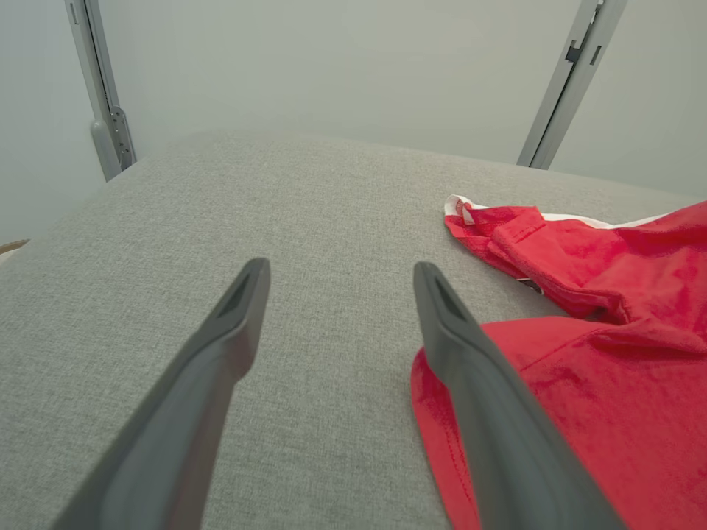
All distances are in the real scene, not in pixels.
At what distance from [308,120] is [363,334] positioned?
715 millimetres

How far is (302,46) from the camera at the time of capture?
0.728 meters

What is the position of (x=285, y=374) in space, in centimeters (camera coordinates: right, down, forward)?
(-3.8, 6.1, 20.2)

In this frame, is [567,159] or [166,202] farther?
[567,159]

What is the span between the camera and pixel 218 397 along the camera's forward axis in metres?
0.072

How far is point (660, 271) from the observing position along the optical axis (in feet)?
0.789

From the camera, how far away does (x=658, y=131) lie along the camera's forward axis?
781 mm

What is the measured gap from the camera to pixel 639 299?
21.5cm

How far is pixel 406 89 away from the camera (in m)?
0.769

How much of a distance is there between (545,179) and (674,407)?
0.321m

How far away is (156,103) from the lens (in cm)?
81.4

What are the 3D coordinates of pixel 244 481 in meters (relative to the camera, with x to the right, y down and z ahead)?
(-0.051, 0.101, 0.166)

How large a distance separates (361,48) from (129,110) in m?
0.576

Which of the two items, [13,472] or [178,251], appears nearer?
[13,472]

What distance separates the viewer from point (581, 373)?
0.633 ft

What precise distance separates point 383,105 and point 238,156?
0.494 meters

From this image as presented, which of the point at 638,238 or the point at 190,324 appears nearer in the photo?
the point at 190,324

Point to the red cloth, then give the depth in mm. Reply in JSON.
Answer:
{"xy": [631, 354], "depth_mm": 203}
